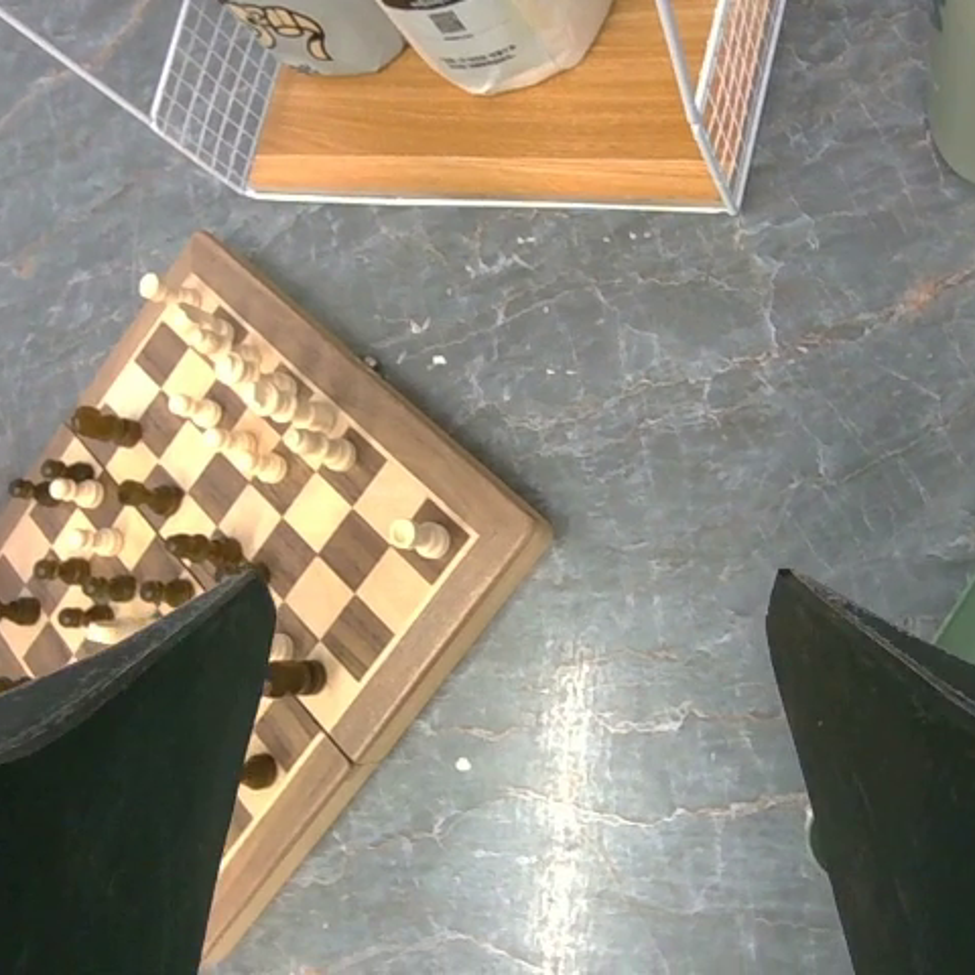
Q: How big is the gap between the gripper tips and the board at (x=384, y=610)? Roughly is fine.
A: 28 cm.
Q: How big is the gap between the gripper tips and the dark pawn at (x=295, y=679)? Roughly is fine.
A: 30 cm.
